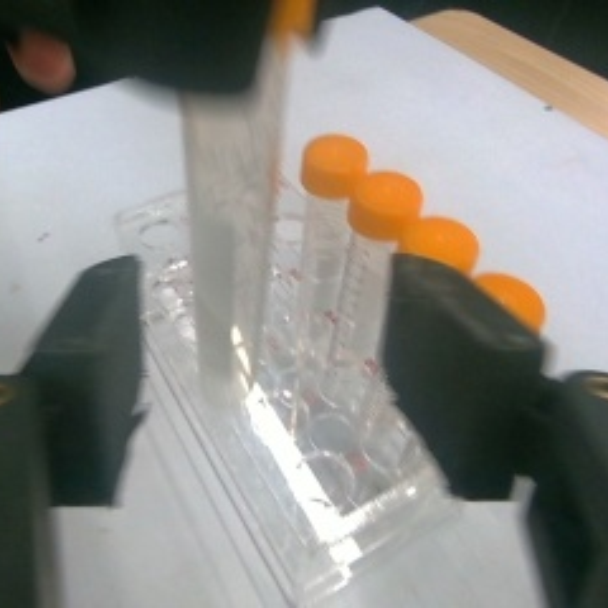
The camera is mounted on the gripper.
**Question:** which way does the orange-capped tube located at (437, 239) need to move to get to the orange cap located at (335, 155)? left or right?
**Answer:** left

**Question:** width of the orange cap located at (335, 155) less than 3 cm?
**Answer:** yes

